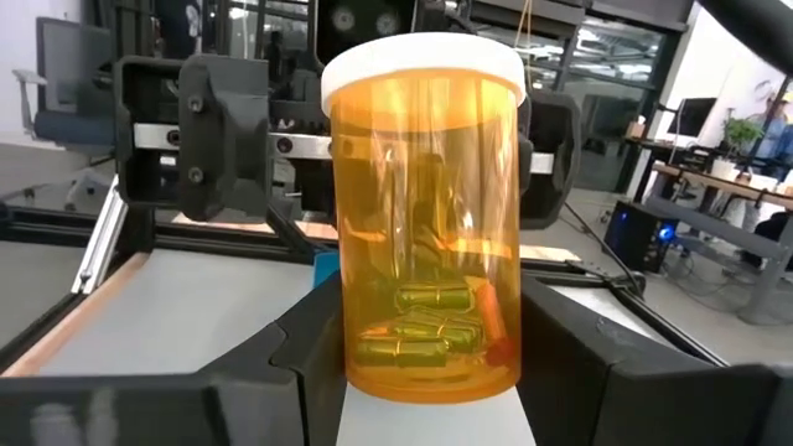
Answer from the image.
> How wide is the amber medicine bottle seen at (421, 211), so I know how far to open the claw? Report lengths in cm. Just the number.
3.9
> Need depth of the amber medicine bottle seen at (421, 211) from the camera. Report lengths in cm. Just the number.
8.0
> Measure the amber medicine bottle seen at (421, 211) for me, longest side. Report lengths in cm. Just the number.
7.2
